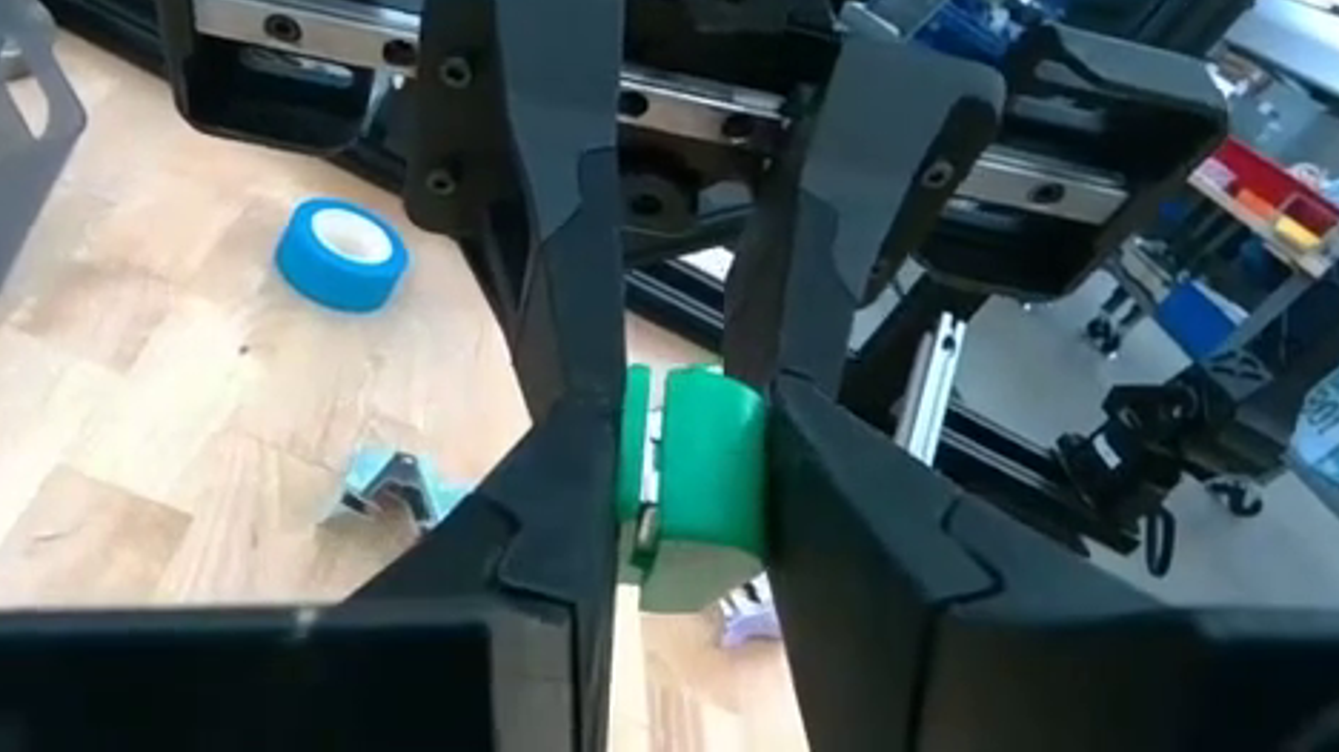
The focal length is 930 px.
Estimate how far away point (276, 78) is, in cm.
18.1
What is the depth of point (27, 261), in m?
0.373
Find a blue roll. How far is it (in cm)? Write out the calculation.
Pixel: (341, 253)
Opposite edges: (288, 229), (395, 282)
Size in the image = sqrt((395 - 288)^2 + (282 - 229)^2) = 119 px
Real size: about 5.8 cm
Distance from the camera = focal length * real size / size in the image = 930 * 5.8 / 119 = 45.3 cm
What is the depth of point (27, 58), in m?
0.370
